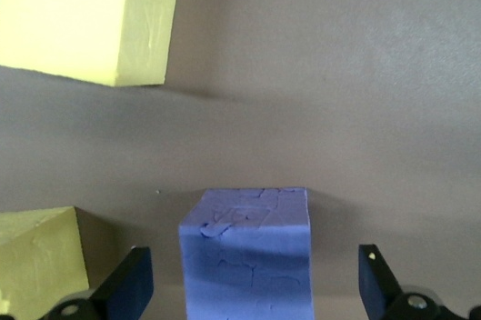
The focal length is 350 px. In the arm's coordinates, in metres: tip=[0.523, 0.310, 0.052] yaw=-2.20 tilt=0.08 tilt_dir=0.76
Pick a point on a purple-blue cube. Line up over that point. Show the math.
Purple-blue cube: at (247, 257)
Going straight down, the gripper lands at: (256, 250)
Offset right in the image ≈ -0.004 m
Offset up in the image ≈ -0.002 m
Image right, in the arm's axes = (cos(yaw), sin(yaw)) = (cos(-2.20), sin(-2.20)) = (-0.589, -0.808)
Image up, in the arm's axes = (-sin(yaw), cos(yaw)) = (0.808, -0.589)
Move = offset right · image right + offset up · image up = -0.004 · (-0.589, -0.808) + (-0.002) · (0.808, -0.589) = (0.001, 0.004) m
Goal = tip + move = (0.523, 0.310) + (0.001, 0.004) = (0.524, 0.314) m
Length of the move = √(0.001² + 0.004²) = 0.004 m
Lined up already (within 0.02 m)? 0.004 < 0.02, so yes
